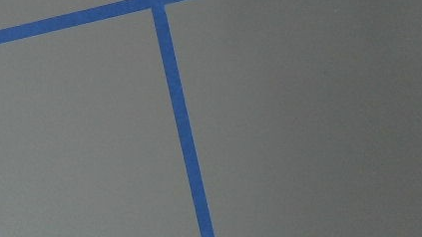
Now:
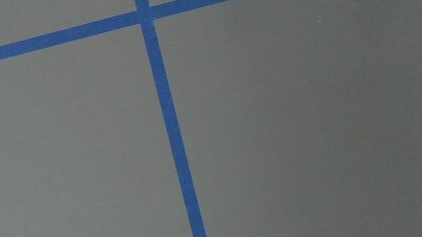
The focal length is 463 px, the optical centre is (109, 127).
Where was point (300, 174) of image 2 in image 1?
[310, 167]
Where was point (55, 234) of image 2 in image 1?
[58, 223]
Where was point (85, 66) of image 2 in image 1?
[93, 51]
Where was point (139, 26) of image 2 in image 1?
[149, 11]
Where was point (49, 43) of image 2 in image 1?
[56, 26]
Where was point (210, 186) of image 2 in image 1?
[217, 177]
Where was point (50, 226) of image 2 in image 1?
[53, 215]
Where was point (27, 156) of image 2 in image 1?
[31, 143]
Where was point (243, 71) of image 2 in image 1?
[255, 60]
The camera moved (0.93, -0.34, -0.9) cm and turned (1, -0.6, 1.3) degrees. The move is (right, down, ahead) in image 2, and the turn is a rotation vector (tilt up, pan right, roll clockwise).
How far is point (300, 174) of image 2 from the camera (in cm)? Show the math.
Same point in image 1: (310, 167)
Lens distortion: small
With the camera's turn undone = (310, 167) rotated by (-1, 0.6, -1.3) degrees = (317, 171)
Parallax in x = 317 - 300 = 17 px
Pixels from centre = 317 - 109 = 208 px
Depth = (focal length * move right - pixels from centre * move ahead) / parallax = (463 * 0.93 - 208 * (-0.9)) / 17 = (430.59 - (-187.2)) / 17 = 617.79 / 17 = 36.3 cm
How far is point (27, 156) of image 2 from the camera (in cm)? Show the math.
Same point in image 1: (31, 143)
Lens distortion: small
With the camera's turn undone = (31, 143) rotated by (-1, 0.6, -1.3) degrees = (36, 153)
Parallax in x = 36 - 27 = 9 px, too small to triangulate
Depth ≈ 36.6 cm
